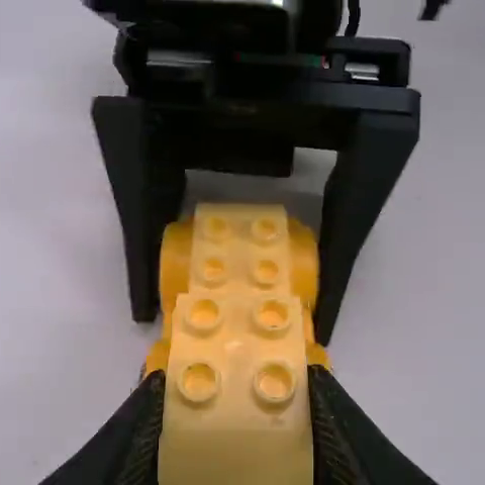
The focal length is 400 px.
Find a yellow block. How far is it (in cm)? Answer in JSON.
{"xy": [237, 411], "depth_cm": 8.3}
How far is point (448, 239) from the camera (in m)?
0.187
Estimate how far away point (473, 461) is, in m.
0.134
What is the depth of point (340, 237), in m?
0.129
